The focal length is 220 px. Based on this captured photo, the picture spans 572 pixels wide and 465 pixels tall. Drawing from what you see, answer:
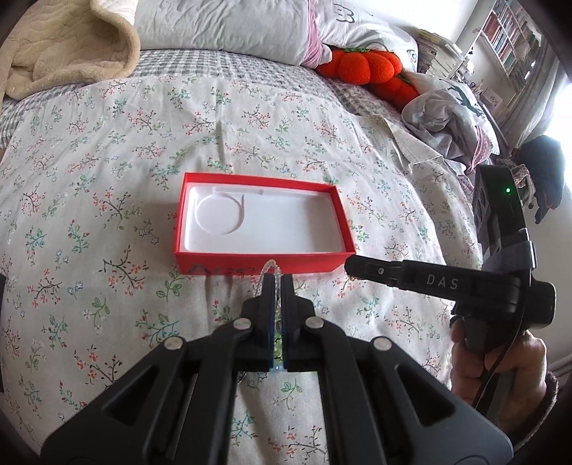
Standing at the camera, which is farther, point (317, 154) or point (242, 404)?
point (317, 154)

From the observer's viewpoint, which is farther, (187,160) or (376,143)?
(376,143)

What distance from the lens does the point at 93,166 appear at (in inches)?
9.18

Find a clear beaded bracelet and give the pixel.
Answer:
(265, 269)

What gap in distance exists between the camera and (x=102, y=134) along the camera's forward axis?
27.8 centimetres

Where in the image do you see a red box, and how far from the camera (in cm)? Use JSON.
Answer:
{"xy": [322, 263], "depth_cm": 23.0}

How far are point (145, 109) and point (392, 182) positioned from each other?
513mm

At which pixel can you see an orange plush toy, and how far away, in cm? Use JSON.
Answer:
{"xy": [361, 64], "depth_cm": 58.0}

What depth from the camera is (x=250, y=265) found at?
0.673 ft

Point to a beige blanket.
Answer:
[68, 46]

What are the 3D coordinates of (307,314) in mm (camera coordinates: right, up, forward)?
(13, -38, 87)

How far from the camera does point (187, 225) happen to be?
0.656 feet

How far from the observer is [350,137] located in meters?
0.459

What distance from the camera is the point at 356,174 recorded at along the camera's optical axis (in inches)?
15.07

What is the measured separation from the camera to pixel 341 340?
0.067 meters

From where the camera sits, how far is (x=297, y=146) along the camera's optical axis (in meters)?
0.395

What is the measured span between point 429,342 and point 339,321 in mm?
179

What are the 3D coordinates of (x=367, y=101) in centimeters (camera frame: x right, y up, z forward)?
(29.8, 40.8, 59.8)

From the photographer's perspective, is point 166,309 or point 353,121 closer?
point 166,309

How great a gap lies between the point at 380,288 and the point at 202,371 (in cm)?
27.8

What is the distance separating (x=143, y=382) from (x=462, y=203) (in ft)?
2.105
